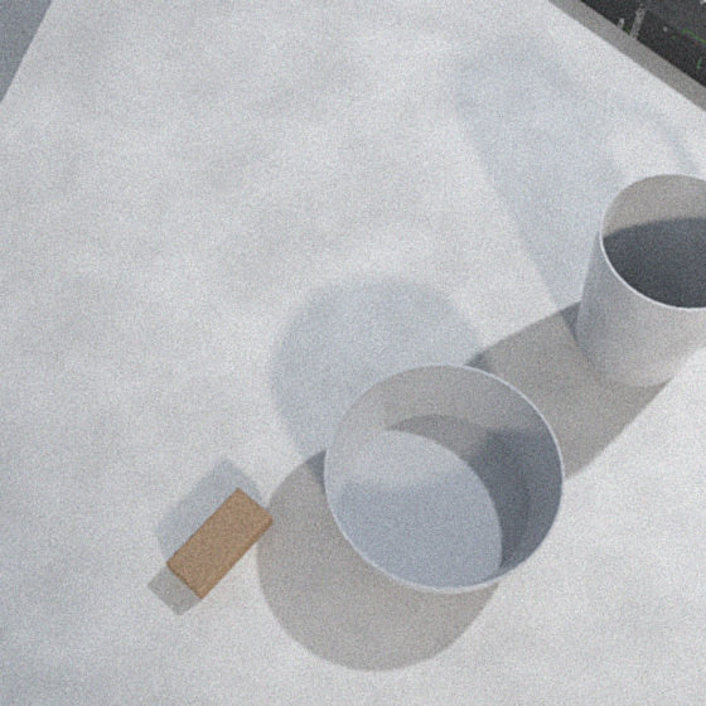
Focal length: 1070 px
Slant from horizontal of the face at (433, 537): 0 degrees
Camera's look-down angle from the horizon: 63 degrees
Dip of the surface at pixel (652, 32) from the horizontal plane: 90 degrees
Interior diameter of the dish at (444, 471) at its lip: 111 mm
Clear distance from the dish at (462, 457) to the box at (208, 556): 33 mm
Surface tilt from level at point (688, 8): 0 degrees
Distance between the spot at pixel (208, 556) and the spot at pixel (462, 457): 137 mm
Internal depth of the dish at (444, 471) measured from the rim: 39 mm
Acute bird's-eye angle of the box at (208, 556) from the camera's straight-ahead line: 41 degrees
